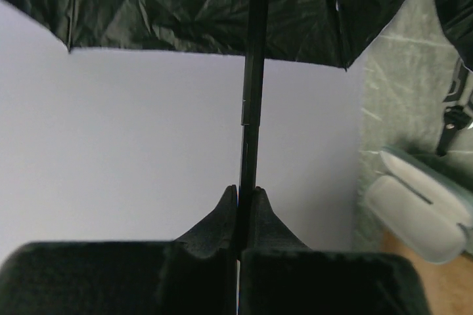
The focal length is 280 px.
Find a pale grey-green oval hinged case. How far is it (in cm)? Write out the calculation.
Pixel: (428, 210)
Edge pixels: (375, 181), (467, 237)
Apparent size = sqrt((467 - 375)**2 + (237 - 181)**2) = 108 px
Actual size ~ 17.3 cm
Depth = focal length * actual size / apparent size = 280 * 17.3 / 108 = 44.9 cm
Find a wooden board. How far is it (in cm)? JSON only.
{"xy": [469, 290], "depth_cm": 40.9}
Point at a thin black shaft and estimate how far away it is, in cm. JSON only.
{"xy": [250, 65], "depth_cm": 13.3}
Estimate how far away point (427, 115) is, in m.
0.454
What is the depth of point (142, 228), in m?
0.498
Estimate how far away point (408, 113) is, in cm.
48.9
